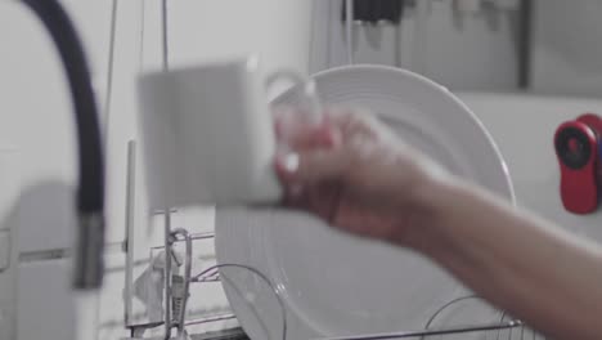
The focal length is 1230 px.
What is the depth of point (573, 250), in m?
0.842
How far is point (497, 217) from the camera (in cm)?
80.4
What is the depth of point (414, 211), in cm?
79.7
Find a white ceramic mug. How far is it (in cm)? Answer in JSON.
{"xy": [211, 134], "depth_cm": 74.4}
